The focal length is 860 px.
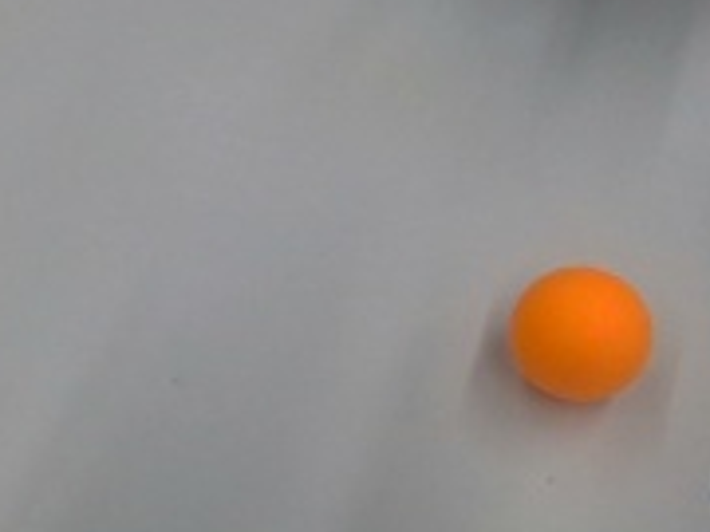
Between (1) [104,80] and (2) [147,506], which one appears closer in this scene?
(2) [147,506]

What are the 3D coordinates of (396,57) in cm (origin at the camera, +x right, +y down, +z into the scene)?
(1.6, -9.1, 38.0)

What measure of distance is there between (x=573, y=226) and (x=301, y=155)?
0.110 meters

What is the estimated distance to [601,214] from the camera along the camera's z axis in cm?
32.3

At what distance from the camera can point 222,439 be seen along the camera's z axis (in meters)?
0.287

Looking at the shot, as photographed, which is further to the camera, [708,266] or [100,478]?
[708,266]

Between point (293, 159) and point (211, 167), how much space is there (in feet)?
0.115

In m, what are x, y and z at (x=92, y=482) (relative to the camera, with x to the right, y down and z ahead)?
(-0.090, 0.074, 0.282)

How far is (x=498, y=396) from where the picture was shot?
286mm

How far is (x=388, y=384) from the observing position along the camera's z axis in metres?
0.293

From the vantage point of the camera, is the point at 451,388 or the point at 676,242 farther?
the point at 676,242

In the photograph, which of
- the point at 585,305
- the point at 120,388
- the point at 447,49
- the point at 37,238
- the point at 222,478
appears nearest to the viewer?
the point at 585,305

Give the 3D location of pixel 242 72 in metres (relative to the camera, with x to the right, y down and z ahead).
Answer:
(-0.052, -0.088, 0.388)

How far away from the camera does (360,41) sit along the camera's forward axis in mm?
390

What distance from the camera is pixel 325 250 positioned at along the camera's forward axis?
0.327 m

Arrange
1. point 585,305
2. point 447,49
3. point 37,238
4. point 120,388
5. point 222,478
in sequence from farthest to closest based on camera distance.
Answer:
point 447,49, point 37,238, point 120,388, point 222,478, point 585,305

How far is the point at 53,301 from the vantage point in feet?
1.073

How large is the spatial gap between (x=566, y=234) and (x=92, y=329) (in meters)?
0.178

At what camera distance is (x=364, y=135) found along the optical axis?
1.172 ft

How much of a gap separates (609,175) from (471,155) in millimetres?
50

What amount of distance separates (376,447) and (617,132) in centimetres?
15.6

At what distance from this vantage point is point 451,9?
0.393 metres

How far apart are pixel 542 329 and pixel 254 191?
13.9 centimetres
